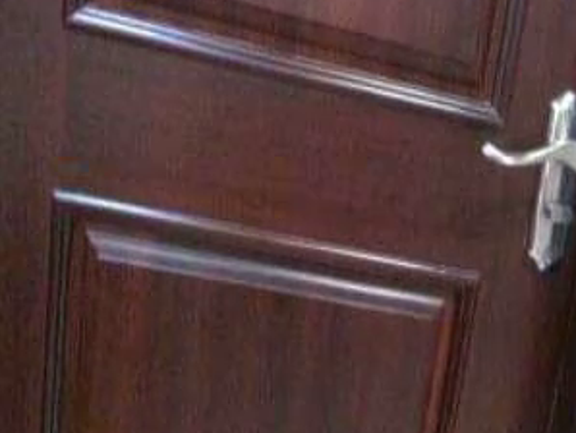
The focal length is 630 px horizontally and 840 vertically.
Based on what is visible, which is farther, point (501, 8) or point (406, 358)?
point (406, 358)

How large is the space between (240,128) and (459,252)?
26.3 centimetres

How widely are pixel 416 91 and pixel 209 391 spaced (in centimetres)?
34.2

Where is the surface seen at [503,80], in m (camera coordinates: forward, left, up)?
(0.670, -0.237, 0.113)

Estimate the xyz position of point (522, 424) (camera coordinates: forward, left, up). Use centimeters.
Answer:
(73.4, -28.9, -19.1)

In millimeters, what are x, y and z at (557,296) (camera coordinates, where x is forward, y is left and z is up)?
(706, -319, -70)

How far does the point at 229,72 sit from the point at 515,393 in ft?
1.421

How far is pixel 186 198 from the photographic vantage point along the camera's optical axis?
0.692 m

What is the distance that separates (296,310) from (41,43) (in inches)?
12.94

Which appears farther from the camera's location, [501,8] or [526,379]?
[526,379]

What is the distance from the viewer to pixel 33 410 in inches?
28.89

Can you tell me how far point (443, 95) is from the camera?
67.2 centimetres

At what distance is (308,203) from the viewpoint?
69.1 centimetres

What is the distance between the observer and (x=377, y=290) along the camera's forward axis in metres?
0.707

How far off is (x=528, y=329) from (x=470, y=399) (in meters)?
0.093

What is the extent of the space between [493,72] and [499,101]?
0.082 ft

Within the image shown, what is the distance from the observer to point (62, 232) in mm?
701

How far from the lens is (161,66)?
2.203 ft

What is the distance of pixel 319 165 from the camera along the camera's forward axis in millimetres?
685

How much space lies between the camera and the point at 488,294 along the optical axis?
27.83 inches

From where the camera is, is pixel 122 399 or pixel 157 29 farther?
pixel 122 399
